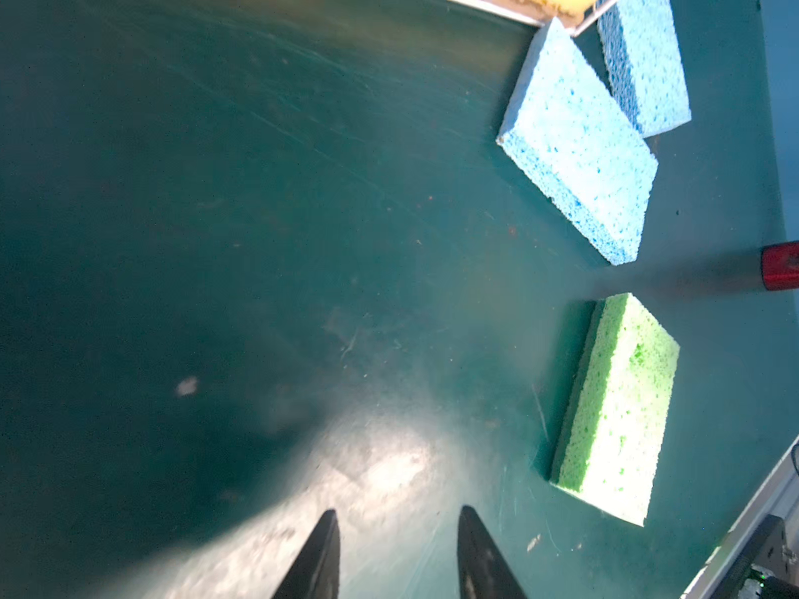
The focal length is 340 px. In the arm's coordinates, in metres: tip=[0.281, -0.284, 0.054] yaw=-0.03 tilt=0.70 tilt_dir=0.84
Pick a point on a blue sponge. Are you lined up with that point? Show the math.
Blue sponge: at (569, 138)
Going straight down, the gripper lands at: (341, 471)
Error right in the picture ~ 0.123 m
Error up in the picture ~ 0.152 m
Picture right, in the arm's axes = (cos(yaw), sin(yaw)) = (cos(-0.03), sin(-0.03)) = (1.000, -0.030)
Picture up, in the arm's axes = (-sin(yaw), cos(yaw)) = (0.030, 1.000)
Move = error right * picture right + error up * picture up = 0.123 * (1.000, -0.030) + 0.152 * (0.030, 1.000) = (0.128, 0.148) m
Goal = tip + move = (0.281, -0.284) + (0.128, 0.148) = (0.409, -0.136) m
Length of the move = sqrt(0.128**2 + 0.148**2) = 0.196 m
Lined up (within 0.02 m)? 0.196 >= 0.02, so no
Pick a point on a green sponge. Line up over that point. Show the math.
Green sponge: at (612, 433)
Going straight down, the gripper lands at: (341, 471)
Error right in the picture ~ 0.148 m
Error up in the picture ~ 0.001 m
Picture right, in the arm's axes = (cos(yaw), sin(yaw)) = (cos(-0.03), sin(-0.03)) = (1.000, -0.030)
Picture up, in the arm's axes = (-sin(yaw), cos(yaw)) = (0.030, 1.000)
Move = error right * picture right + error up * picture up = 0.148 * (1.000, -0.030) + 0.001 * (0.030, 1.000) = (0.148, -0.003) m
Goal = tip + move = (0.281, -0.284) + (0.148, -0.003) = (0.429, -0.287) m
Length of the move = sqrt(0.148**2 + (-0.003)**2) = 0.148 m
Lined up before the move (within 0.02 m)? 0.148 >= 0.02, so no
